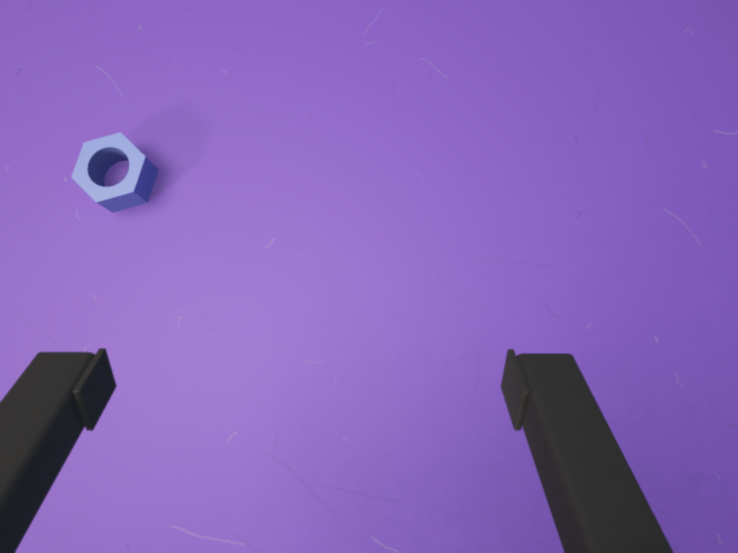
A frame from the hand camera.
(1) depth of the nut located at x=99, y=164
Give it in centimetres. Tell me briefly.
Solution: It's roughly 28.0 cm from the lens.
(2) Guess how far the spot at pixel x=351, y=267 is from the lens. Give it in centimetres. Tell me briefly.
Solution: Around 27.5 cm.
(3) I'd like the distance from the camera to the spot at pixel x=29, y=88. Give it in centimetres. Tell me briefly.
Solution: Maybe 29.9 cm.
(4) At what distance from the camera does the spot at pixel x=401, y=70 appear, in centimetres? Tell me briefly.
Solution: The camera is 29.5 cm from the spot at pixel x=401, y=70.
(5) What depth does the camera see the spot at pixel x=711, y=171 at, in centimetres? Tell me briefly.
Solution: Approximately 28.0 cm.
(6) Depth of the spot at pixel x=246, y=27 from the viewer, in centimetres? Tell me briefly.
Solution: Roughly 30.2 cm from the viewpoint.
